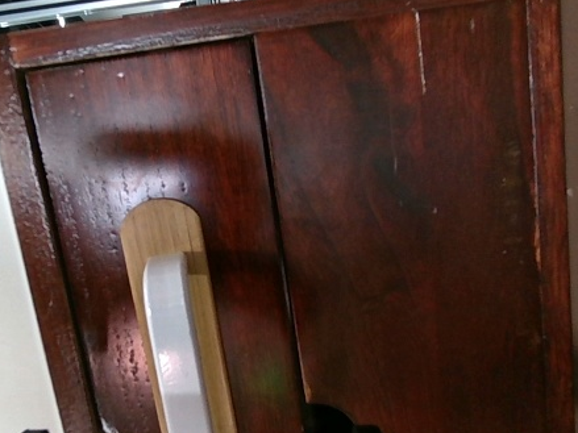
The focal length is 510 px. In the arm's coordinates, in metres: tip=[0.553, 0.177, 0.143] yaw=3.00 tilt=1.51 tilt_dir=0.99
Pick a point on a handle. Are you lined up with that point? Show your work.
Handle: pixel (186, 424)
Going straight down, the gripper lands at: (198, 410)
Error right in the picture: about 0.004 m
Error up in the picture: about -0.005 m
Picture right, in the arm's axes = (cos(yaw), sin(yaw)) = (cos(3.00), sin(3.00)) = (-0.990, 0.141)
Picture up, in the arm's axes = (-sin(yaw), cos(yaw)) = (-0.141, -0.990)
Move = error right * picture right + error up * picture up = 0.004 * (-0.990, 0.141) + (-0.005) * (-0.141, -0.990) = (-0.003, 0.006) m
New position = tip + move = (0.553, 0.177) + (-0.003, 0.006) = (0.550, 0.183) m
Distance to move = sqrt((-0.003)^2 + 0.006^2) = 0.007 m
Lined up (within 0.02 m)? 0.007 < 0.02, so yes
